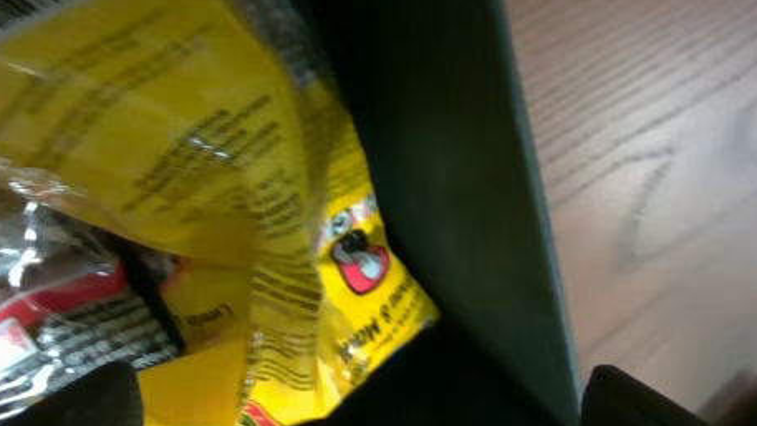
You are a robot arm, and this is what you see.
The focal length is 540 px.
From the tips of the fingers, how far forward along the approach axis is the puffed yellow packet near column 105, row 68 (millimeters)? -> 18 millimeters.
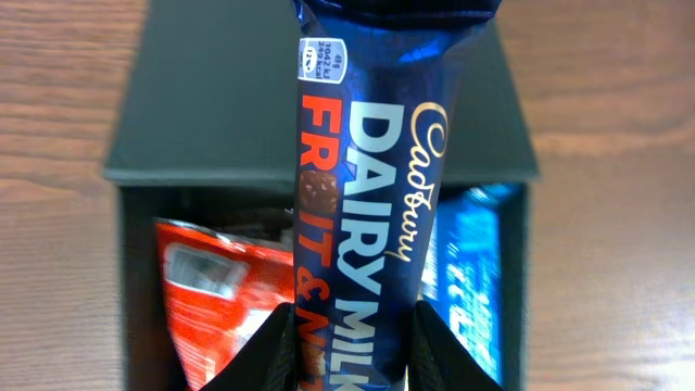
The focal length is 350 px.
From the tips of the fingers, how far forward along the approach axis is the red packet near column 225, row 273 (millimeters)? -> 70 millimeters.
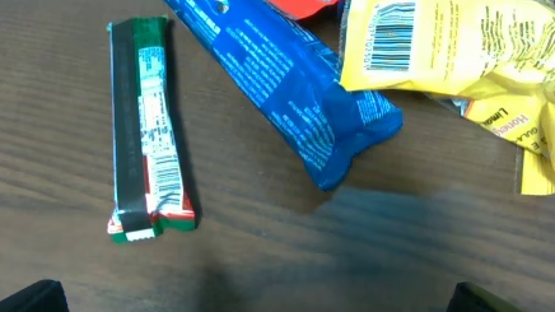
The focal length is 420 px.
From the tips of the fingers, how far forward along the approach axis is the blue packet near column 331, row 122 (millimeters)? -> 103 millimeters.
